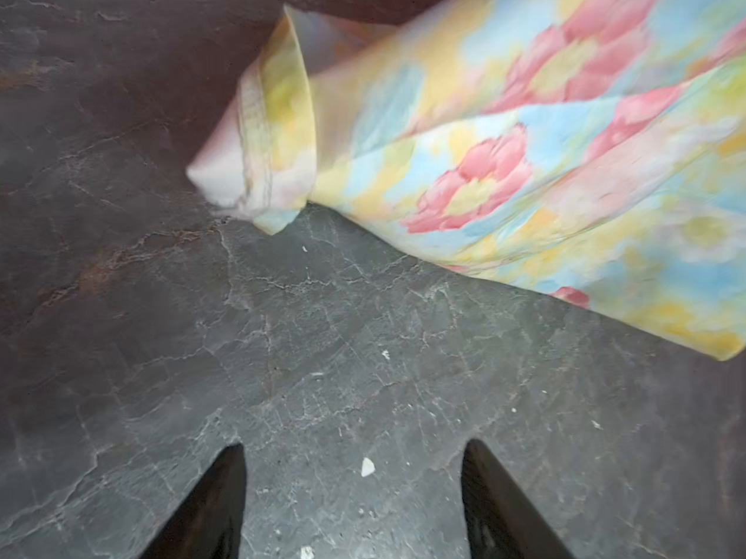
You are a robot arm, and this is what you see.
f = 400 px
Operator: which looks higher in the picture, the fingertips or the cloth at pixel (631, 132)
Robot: The cloth at pixel (631, 132) is higher in the picture.
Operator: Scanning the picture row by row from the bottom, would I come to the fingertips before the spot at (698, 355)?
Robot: Yes.
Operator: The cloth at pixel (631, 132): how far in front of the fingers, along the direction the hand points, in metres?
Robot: Estimated 0.113 m.
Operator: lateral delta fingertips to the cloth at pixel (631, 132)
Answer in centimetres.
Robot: Estimate: 12.2 cm right.
